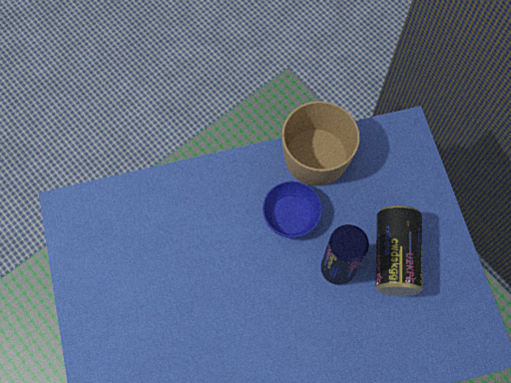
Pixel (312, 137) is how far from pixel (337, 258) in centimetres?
27

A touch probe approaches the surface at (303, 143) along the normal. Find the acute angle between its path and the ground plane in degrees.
90

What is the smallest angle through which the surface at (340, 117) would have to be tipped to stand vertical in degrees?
4

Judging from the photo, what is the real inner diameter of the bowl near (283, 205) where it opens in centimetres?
9

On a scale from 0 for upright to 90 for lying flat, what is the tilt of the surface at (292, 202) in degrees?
90

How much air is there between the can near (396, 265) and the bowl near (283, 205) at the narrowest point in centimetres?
8

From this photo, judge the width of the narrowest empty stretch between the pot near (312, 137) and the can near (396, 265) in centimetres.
8

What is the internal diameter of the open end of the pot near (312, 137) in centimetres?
11

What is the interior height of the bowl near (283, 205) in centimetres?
3

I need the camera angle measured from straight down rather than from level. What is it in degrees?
21

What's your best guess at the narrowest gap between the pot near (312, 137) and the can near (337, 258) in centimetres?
10

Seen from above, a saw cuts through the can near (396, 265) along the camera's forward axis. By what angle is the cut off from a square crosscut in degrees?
86

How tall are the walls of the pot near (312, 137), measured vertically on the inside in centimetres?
8

